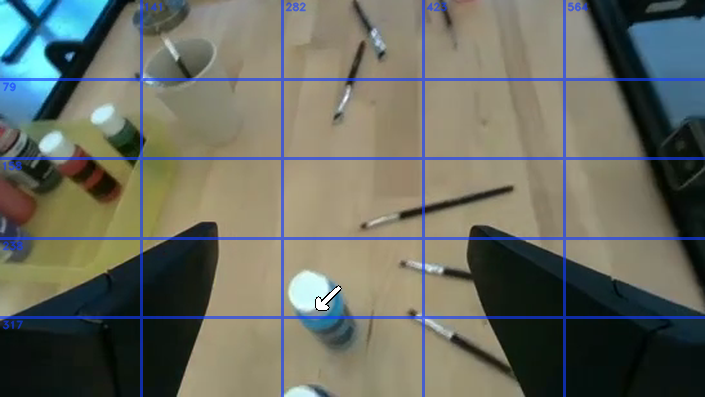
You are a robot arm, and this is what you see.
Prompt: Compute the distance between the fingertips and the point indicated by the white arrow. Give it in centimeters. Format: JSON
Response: {"answer_cm": 16.6}

